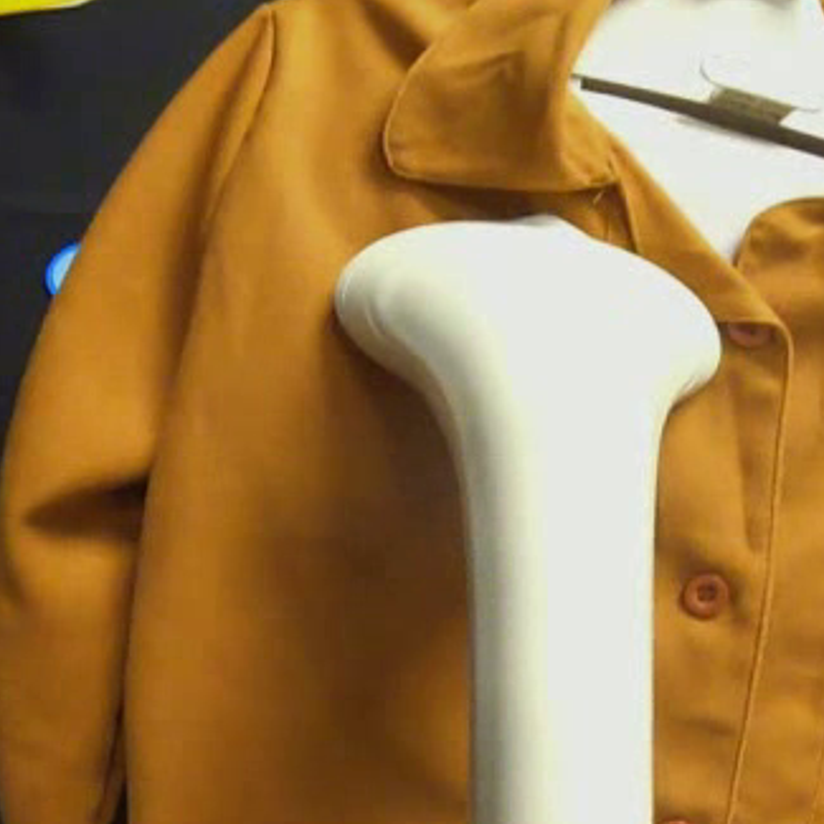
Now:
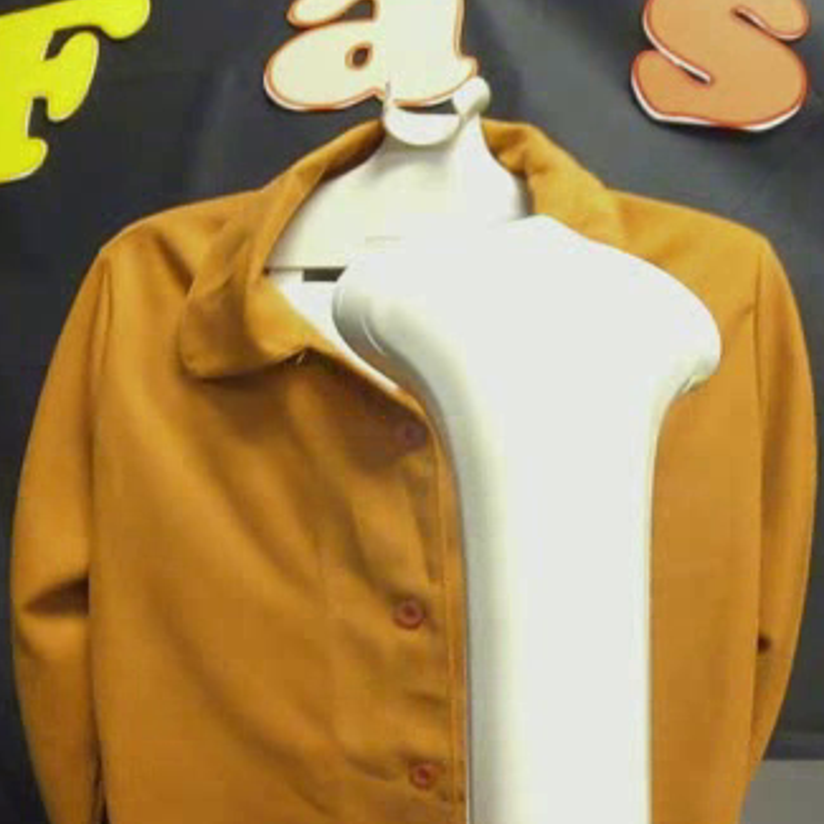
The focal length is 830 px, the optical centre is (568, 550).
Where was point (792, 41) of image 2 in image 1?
out of view
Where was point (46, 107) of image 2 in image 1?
out of view
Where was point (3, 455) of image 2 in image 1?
out of view
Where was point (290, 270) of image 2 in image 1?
[570, 73]
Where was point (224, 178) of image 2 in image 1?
hidden
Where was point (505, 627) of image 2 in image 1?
moved
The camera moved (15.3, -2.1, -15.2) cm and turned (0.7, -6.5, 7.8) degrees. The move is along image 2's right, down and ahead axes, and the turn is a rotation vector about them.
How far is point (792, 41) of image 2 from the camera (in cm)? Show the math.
In image 1: out of view, so can't triangulate
Estimated depth ≈ 73.8 cm
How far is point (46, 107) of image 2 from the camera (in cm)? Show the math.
In image 1: out of view, so can't triangulate
Estimated depth ≈ 69.2 cm
